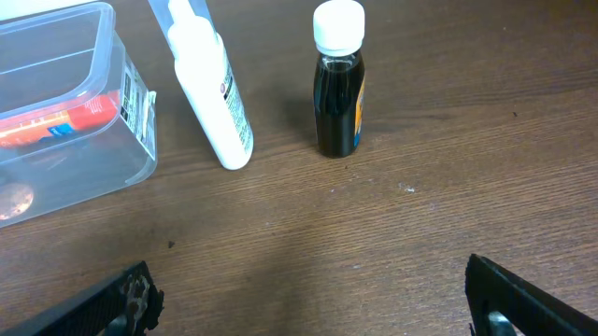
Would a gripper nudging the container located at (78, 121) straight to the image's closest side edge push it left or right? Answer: left
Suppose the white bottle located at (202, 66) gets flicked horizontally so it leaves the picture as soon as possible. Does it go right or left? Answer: left
